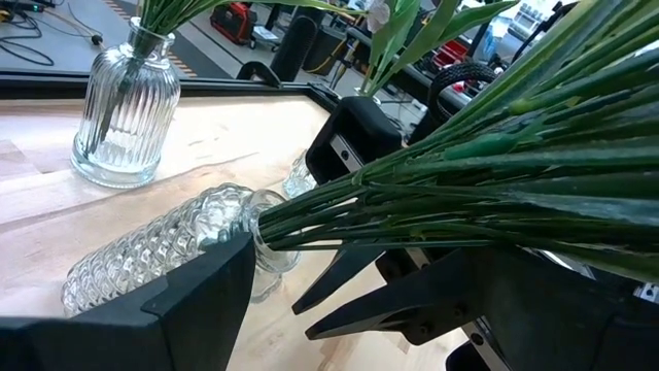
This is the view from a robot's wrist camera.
Operator: Determine the lateral and vertical displacement of the end effector required to align it with the vase at column 134, row 88 in the gripper's own frame.
Robot: 157 mm to the left and 42 mm up.
Operator: How much more forward travel do the fingers need to be level with the vase at column 134, row 88?
Robot: 158 mm.
